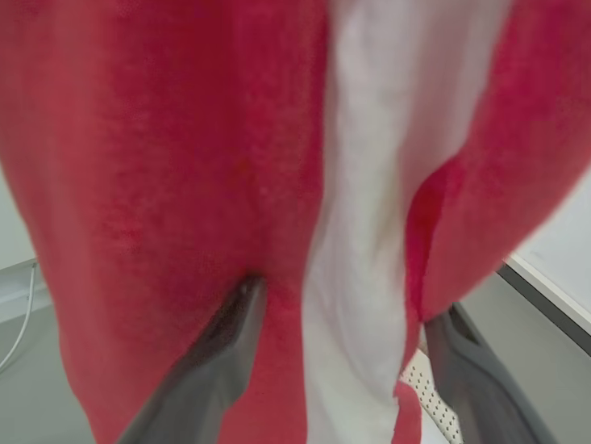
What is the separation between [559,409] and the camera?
1.662ft

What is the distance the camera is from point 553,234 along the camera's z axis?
2.074 ft

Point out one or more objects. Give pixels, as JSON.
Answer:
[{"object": "basket", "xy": [432, 408]}]

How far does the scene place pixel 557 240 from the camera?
0.632 meters

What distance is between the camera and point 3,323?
0.706m
